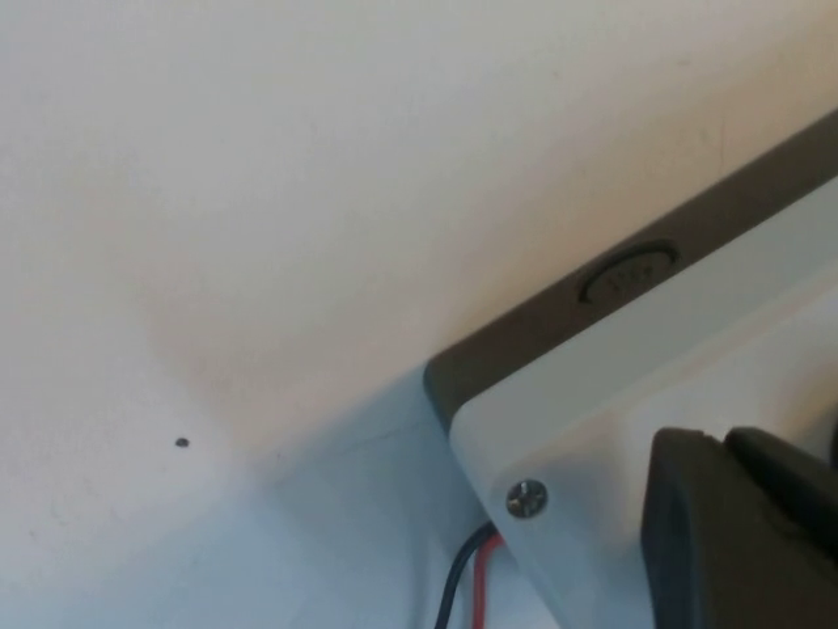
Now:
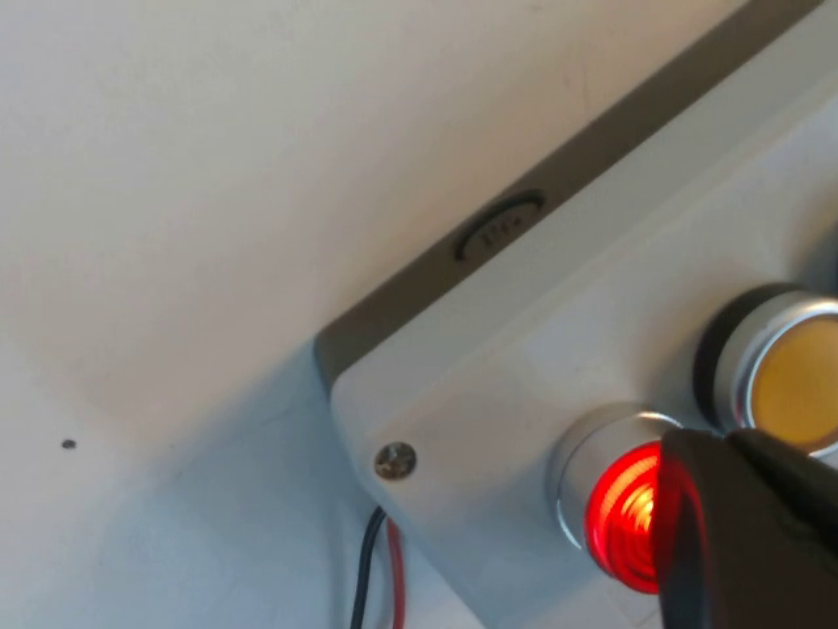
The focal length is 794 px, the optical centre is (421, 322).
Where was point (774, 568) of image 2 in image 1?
on the gripper
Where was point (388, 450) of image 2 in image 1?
[520, 486]
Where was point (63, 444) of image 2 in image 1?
[177, 442]
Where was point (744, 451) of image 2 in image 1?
on the gripper
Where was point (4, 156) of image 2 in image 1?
[159, 160]
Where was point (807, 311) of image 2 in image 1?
out of view
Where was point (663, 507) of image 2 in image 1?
on the gripper
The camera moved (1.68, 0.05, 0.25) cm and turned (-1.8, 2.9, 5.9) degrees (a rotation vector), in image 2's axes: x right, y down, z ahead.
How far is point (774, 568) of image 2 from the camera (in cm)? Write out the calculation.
Match in image 1: it moves with the camera, so can't triangulate
Depth: about 8.0 cm
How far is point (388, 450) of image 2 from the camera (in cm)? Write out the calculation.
Match in image 1: (520, 486)
Lens distortion: small
Without the rotation = (520, 486) rotated by (1.8, -2.9, -5.9) degrees = (494, 451)
Shift in x = 494 - 388 = 106 px
Pixels from centre = 494 - 421 = 73 px
Depth = (focal length * move right - pixels from centre * move ahead) / shift = (794 * 1.68 - 73 * 0.25) / 106 = (1333.92 - 18.25) / 106 = 1315.67 / 106 = 12.4 cm
